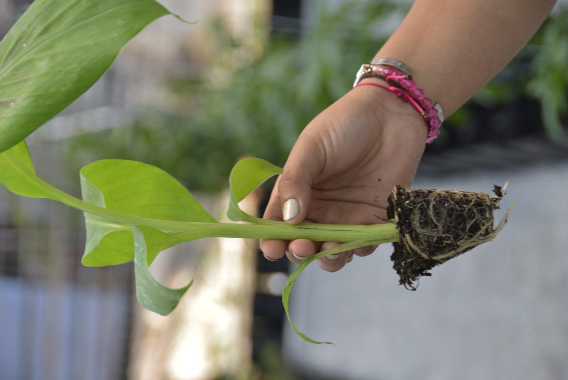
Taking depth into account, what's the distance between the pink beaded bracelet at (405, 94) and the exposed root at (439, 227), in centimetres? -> Roughly 11.2 centimetres.
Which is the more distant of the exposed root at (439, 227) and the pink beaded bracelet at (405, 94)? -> The pink beaded bracelet.
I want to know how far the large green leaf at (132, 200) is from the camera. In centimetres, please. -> Roughly 49.6 centimetres.
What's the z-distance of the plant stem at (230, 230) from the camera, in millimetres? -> Roughly 470 millimetres.
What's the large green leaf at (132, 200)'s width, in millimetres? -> Roughly 64 millimetres.
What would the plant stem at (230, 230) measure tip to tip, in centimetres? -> Roughly 22.2 centimetres.
